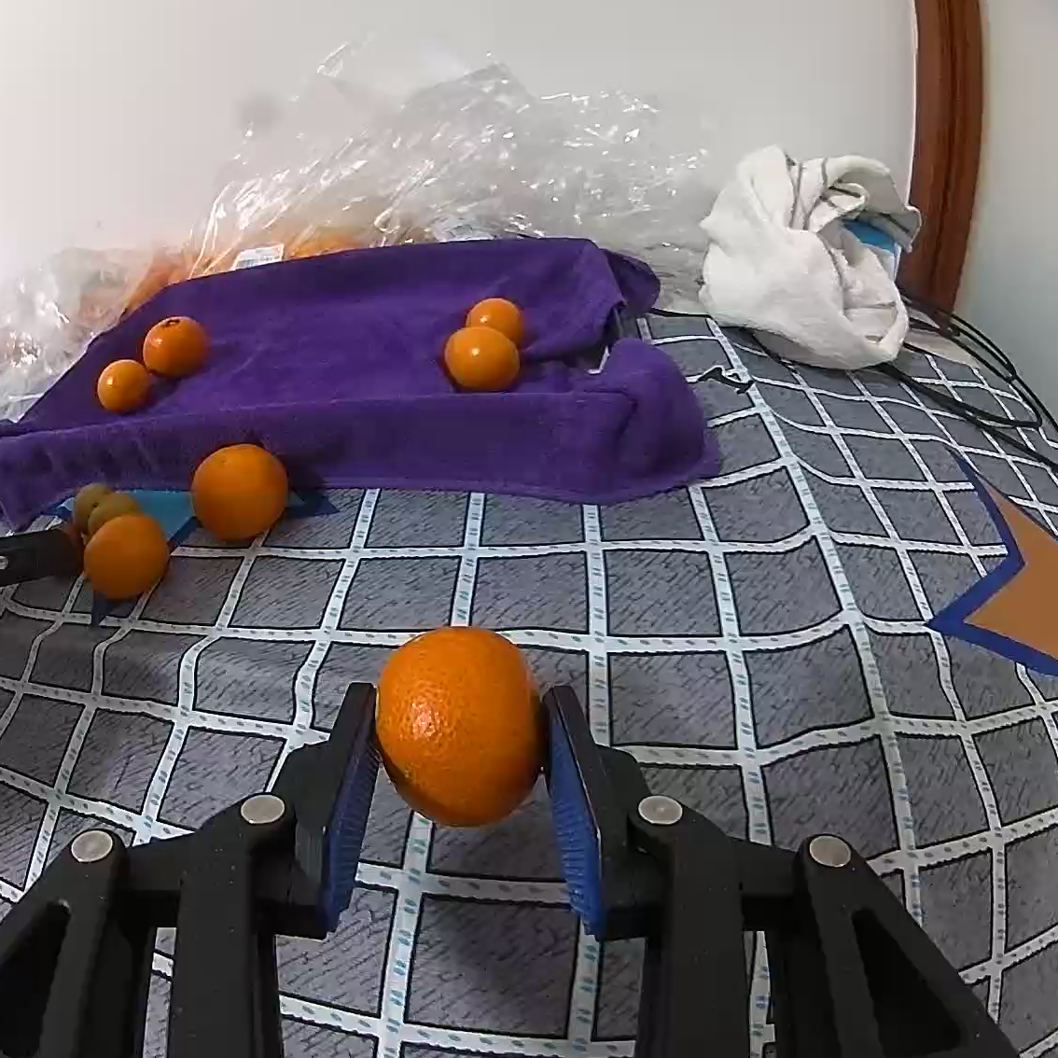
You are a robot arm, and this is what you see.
<question>Tell me if the large orange located at <457, 701> would slide into a 20 mm opening without touching the sides. Format: JSON</question>
<answer>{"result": false}</answer>
<question>Which object lies further away from the lens, the large orange located at <457, 701> or the purple towel? Format: JSON</question>
<answer>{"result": "purple towel"}</answer>
<question>How far is the purple towel located at <322, 368> located from the white cloth located at <784, 267> (millimeters)? Roughly is fine. Format: JSON</question>
<answer>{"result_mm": 258}</answer>
